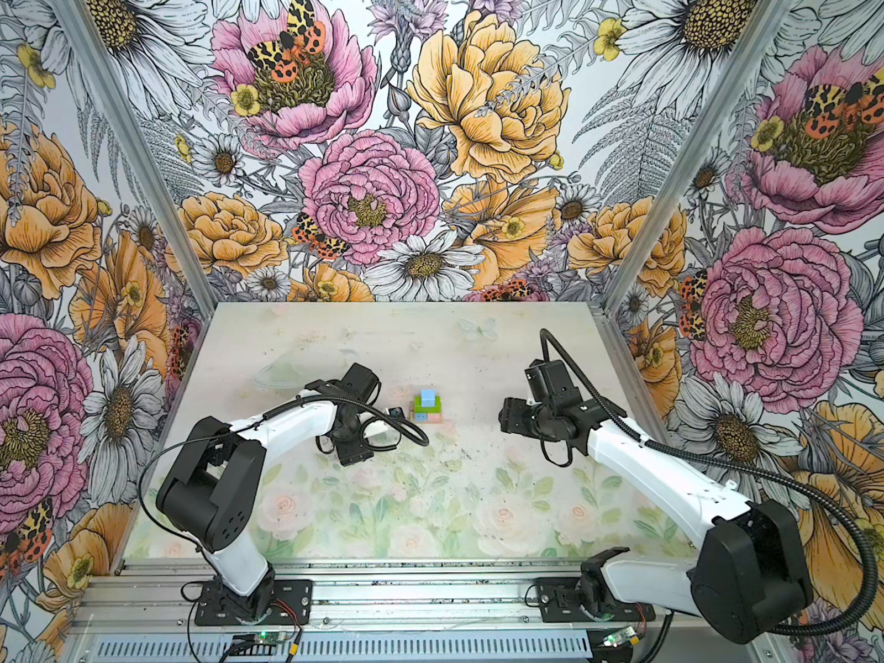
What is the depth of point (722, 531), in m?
0.423
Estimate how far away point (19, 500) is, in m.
0.629
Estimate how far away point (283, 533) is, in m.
0.830
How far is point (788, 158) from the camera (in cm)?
72.0
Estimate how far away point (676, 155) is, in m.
0.943
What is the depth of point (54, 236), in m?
0.689
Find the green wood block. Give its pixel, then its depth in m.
(417, 407), 0.949 m
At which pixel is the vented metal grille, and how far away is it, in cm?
(108, 648), 71.0 cm
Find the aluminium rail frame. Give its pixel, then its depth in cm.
(386, 595), 77.9 cm
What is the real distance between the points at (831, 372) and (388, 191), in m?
0.876
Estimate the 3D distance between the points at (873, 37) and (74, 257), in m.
1.276
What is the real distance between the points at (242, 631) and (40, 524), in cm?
36.9
